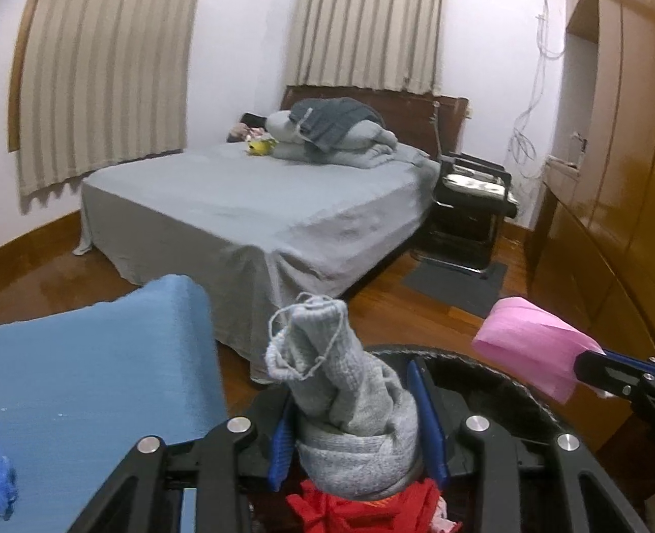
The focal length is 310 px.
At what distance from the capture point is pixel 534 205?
78.38 inches

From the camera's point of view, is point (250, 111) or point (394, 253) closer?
point (394, 253)

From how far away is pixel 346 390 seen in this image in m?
0.078

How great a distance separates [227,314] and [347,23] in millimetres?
2663

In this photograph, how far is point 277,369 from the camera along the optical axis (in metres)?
0.083

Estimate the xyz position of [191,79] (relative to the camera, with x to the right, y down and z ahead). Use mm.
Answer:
(-1269, -1706, 2272)

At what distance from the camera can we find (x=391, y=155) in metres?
1.954

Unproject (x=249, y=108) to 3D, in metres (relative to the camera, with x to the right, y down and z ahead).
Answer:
(-0.874, -1.708, 3.002)

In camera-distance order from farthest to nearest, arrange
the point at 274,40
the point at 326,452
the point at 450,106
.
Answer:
1. the point at 274,40
2. the point at 450,106
3. the point at 326,452

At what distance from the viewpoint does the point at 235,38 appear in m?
2.417

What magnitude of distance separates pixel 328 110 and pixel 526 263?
63.22 inches

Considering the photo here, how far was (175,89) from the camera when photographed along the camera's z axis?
2148 millimetres

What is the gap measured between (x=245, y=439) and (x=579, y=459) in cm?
8.5

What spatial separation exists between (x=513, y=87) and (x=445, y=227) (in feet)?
4.177

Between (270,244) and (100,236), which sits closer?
(270,244)

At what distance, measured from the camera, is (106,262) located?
1491 mm

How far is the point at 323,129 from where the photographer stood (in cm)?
157.1

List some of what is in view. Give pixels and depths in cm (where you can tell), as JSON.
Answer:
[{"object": "blue mat", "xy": [82, 375]}, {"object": "bed", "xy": [255, 213], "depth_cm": 87.7}, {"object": "bundled grey sock", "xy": [341, 395], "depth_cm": 7.8}, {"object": "pink cloth", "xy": [530, 345], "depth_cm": 14.1}, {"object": "black-lined bin", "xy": [488, 371], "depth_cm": 30.8}]
